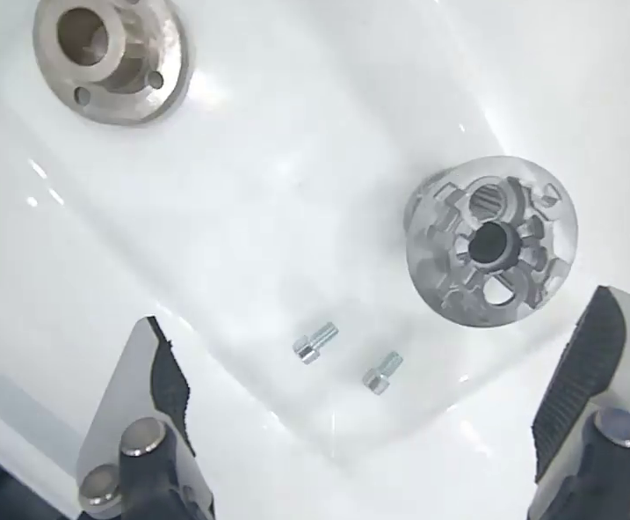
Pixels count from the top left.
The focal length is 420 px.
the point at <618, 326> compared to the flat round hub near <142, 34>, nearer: point at <618, 326>
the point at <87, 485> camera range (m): 0.08
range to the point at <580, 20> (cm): 17
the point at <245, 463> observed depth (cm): 24
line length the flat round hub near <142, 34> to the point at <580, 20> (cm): 18
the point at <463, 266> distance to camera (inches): 5
